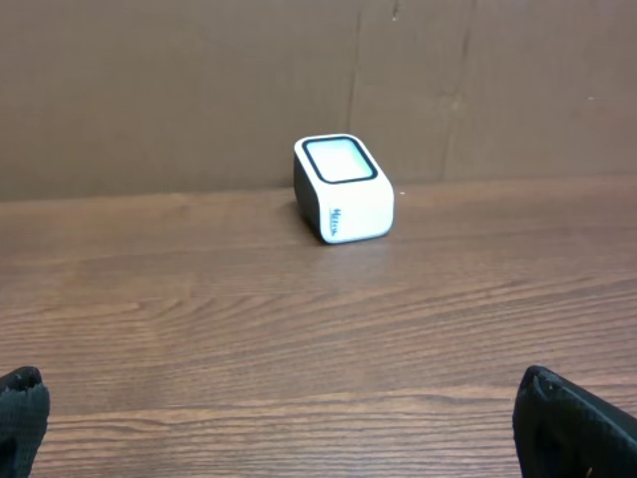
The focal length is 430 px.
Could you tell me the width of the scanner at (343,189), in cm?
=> 10.7 centimeters or so.
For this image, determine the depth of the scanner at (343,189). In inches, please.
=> I'd say 18.3 inches.
